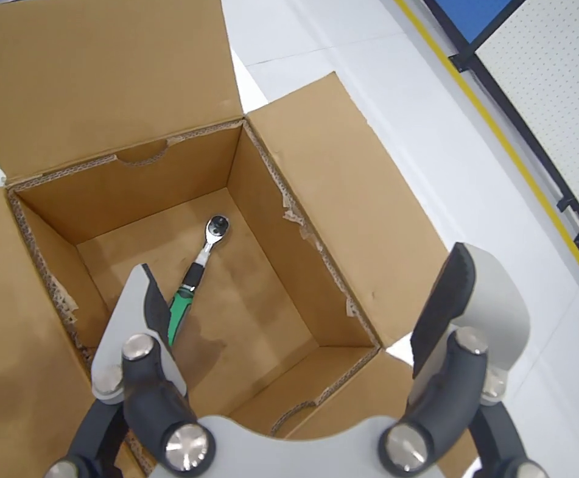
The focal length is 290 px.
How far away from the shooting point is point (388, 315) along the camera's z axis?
0.957ft

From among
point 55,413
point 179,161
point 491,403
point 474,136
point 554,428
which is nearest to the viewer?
point 491,403

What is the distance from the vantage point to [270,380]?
1.321ft

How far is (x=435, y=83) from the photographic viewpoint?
167.3 cm

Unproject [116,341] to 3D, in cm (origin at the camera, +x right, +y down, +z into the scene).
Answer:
(-5.1, 3.0, 8.9)

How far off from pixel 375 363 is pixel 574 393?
71.60 inches

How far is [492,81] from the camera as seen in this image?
1741mm

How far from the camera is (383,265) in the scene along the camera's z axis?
0.297 meters

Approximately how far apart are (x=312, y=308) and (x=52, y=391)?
26.1 cm

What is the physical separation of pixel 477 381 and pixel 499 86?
92.84 inches

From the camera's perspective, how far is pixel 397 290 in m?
0.294

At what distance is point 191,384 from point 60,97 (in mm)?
337

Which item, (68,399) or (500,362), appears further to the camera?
(68,399)

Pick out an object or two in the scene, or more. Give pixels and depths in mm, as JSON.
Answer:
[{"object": "wrench", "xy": [198, 267], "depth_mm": 405}]

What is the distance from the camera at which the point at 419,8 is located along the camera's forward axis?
1.863 m

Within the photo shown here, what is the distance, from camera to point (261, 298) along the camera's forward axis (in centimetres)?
42.8

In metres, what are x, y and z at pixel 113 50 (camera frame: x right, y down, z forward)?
(-0.149, -0.157, 0.242)

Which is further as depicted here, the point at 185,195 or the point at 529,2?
the point at 529,2
